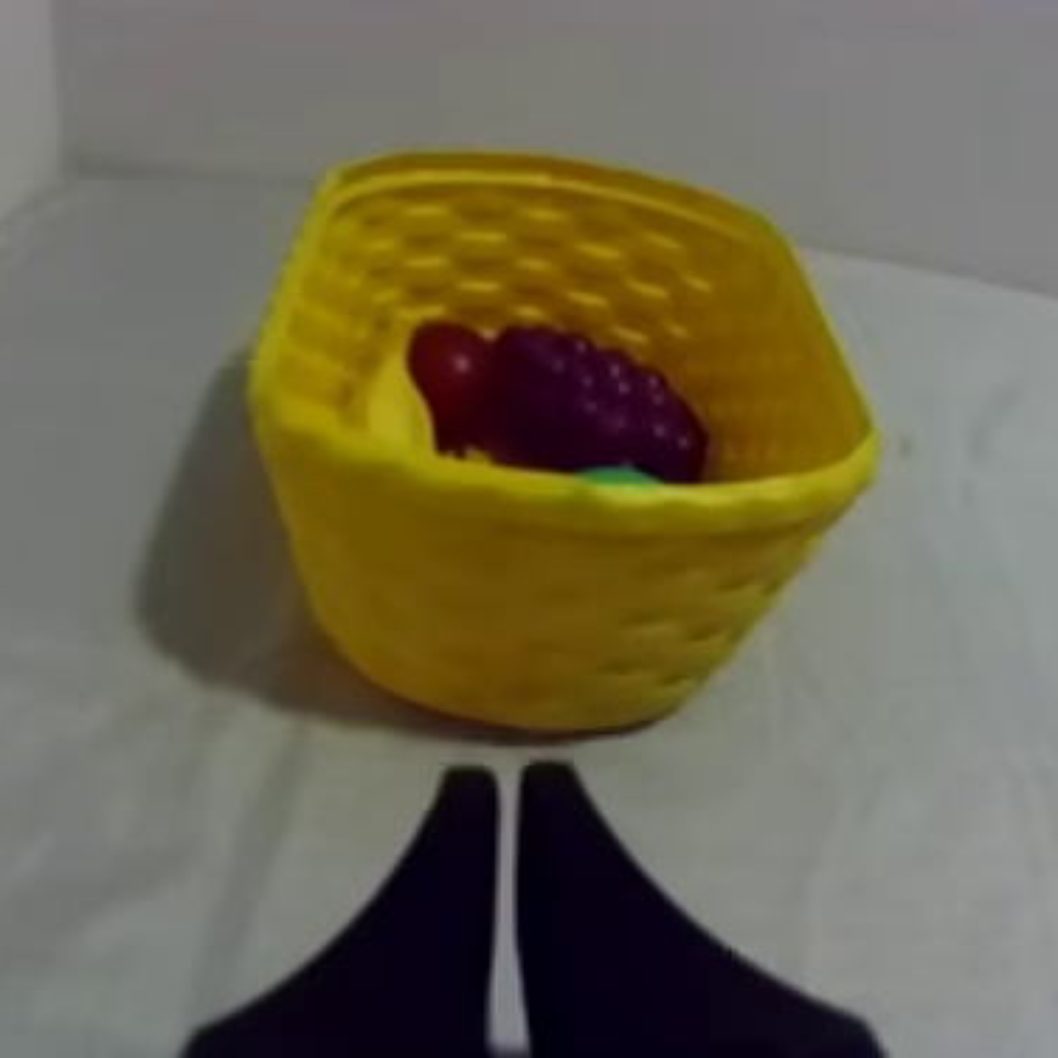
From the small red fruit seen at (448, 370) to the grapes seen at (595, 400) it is 6.5 centimetres.
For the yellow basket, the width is 17.6 centimetres.
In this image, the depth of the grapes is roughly 42.9 centimetres.
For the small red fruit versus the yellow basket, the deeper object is the small red fruit.
